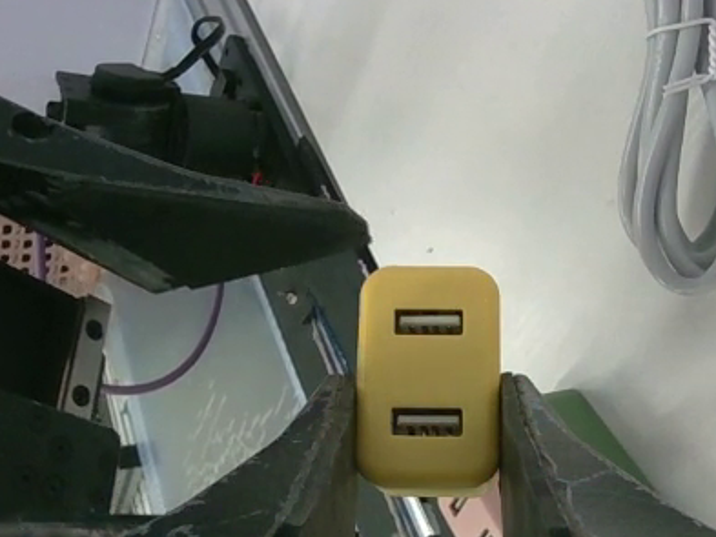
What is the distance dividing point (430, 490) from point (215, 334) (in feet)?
1.904

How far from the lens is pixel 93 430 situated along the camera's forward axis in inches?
8.40

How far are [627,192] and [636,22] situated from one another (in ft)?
0.261

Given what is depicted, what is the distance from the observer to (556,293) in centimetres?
34.1

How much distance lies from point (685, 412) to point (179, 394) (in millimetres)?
588

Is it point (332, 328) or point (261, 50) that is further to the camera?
point (261, 50)

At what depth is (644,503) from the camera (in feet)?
0.268

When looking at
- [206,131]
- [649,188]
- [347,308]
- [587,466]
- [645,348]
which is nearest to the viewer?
[587,466]

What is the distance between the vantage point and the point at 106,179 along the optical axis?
18.9cm

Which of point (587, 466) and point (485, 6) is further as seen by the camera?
point (485, 6)

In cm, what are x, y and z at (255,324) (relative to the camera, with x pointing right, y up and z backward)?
(-7.7, -4.4, -61.9)

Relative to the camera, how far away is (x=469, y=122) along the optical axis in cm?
39.4

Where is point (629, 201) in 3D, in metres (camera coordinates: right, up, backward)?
(0.095, 0.023, -0.267)

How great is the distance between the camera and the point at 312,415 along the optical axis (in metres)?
0.118

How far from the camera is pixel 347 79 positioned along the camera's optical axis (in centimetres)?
50.2

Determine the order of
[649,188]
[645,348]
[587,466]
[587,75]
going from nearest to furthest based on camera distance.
[587,466]
[649,188]
[645,348]
[587,75]

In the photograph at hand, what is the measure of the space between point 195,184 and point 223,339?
502 mm

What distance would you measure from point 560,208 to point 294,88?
11.16 inches

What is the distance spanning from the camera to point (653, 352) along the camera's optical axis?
0.966ft

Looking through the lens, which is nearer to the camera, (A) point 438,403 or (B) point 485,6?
(A) point 438,403

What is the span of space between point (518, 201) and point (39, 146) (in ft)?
0.744

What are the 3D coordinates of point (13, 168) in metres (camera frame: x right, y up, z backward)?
(-0.077, 0.022, -0.186)

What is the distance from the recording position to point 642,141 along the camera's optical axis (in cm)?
26.0
